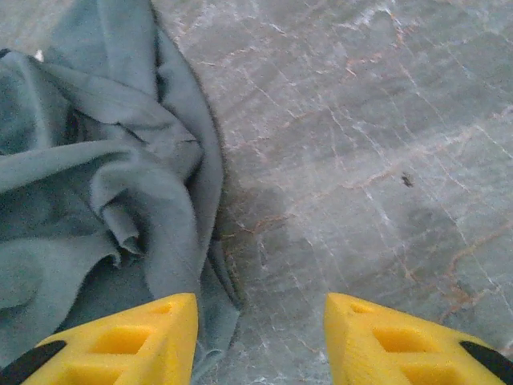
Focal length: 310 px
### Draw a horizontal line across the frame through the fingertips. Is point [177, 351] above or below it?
Point [177, 351] appears below the fingertips in the frame.

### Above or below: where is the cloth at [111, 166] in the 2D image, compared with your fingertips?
The cloth at [111, 166] appears above the fingertips in the 2D image.

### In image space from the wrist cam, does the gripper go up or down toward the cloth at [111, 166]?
That's a move up.

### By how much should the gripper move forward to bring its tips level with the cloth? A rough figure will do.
Around 7 centimetres forward.

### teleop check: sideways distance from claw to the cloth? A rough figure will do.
7 centimetres left or so.

